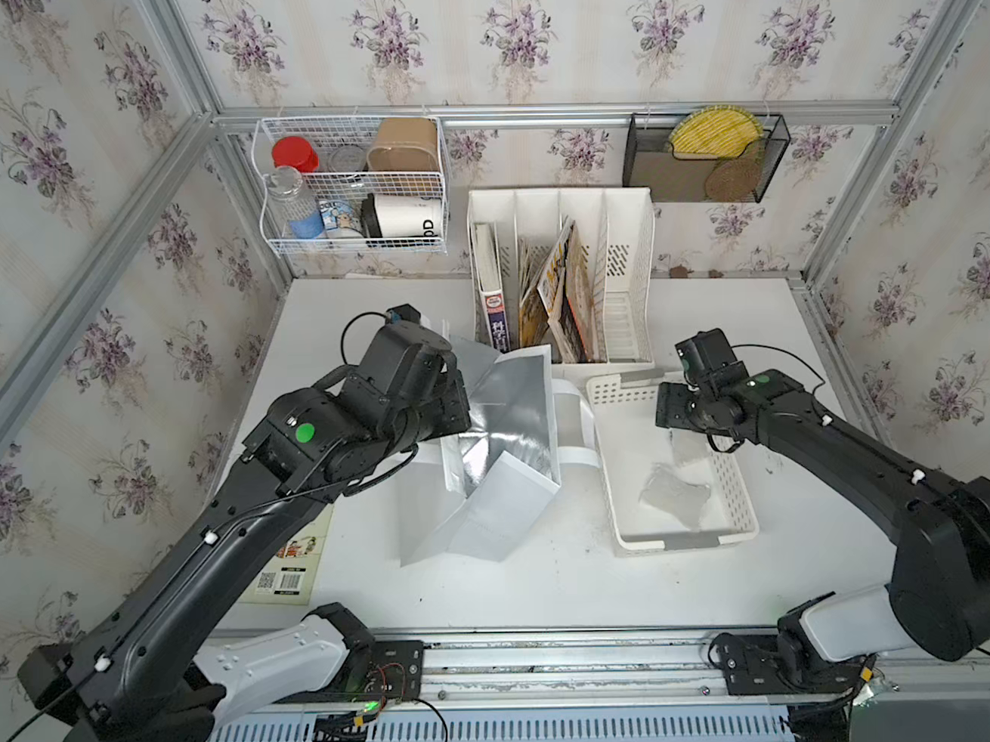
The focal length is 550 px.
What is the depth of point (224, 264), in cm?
103.7
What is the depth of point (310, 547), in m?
0.852
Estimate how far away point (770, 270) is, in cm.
127.6
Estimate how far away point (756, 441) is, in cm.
61.8
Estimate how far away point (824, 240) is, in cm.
119.2
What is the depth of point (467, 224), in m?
0.944
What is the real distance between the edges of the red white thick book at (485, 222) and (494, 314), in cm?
19.1
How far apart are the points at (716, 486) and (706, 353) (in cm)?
33.6
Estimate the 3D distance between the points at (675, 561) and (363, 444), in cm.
60.0
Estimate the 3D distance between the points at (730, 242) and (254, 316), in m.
1.024
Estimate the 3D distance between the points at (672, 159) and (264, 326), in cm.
90.4
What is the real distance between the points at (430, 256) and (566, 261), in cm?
41.0
